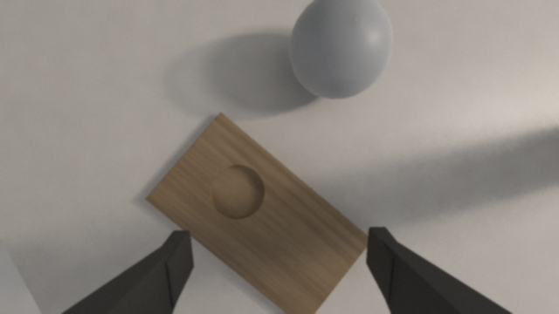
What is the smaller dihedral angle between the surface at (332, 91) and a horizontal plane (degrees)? 78
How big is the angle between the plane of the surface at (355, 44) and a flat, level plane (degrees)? 23
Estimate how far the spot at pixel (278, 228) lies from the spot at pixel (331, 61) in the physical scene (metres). 0.121
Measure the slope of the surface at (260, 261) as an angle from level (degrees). 0
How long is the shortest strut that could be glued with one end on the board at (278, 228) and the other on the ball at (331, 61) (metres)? 0.053
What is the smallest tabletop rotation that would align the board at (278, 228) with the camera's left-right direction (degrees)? 40
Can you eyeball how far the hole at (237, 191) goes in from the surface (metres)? 0.006
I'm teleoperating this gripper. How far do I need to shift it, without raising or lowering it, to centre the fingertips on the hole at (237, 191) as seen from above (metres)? 0.029
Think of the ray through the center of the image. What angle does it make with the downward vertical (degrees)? 5
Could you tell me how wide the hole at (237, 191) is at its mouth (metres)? 0.041
